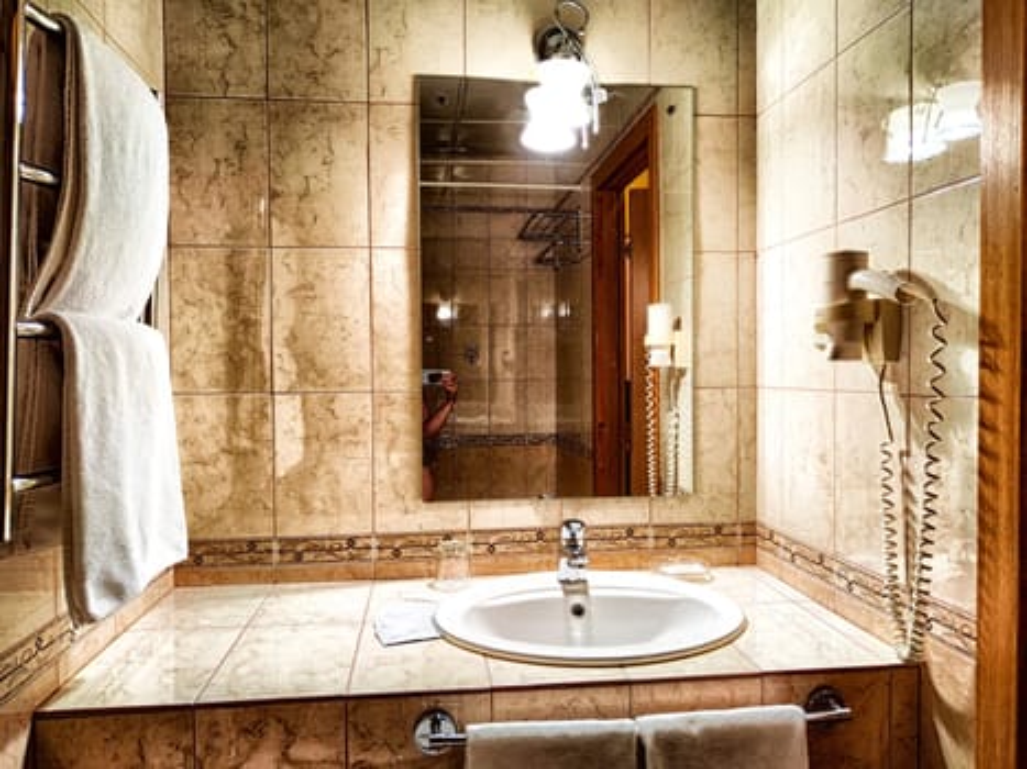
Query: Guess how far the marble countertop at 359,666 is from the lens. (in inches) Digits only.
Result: 57.2
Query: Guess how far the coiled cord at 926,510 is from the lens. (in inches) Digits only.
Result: 55.3
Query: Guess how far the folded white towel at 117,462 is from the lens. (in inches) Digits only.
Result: 50.5
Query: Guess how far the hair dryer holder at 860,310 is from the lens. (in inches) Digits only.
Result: 58.4
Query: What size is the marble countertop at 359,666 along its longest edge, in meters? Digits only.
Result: 1.278
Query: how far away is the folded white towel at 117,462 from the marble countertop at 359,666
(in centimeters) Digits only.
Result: 45.7
